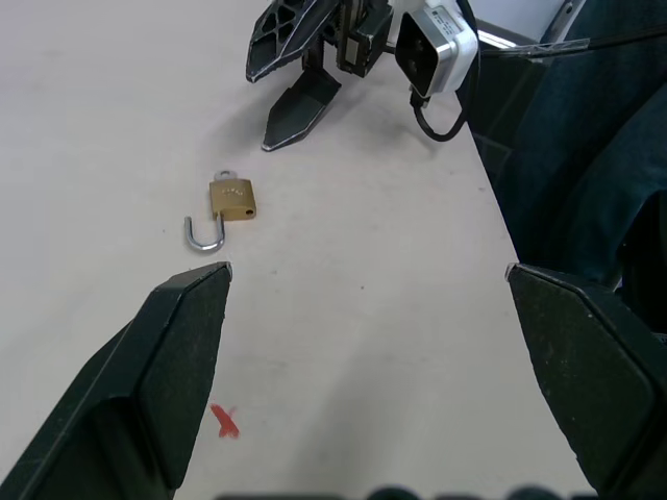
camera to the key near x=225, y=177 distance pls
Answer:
9.1 in
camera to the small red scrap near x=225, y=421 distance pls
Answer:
6.1 in
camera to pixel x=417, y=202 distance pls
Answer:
10.2 in
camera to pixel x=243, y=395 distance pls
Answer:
6.3 in
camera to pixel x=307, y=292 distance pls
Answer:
7.8 in
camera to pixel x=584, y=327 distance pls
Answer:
2.9 in
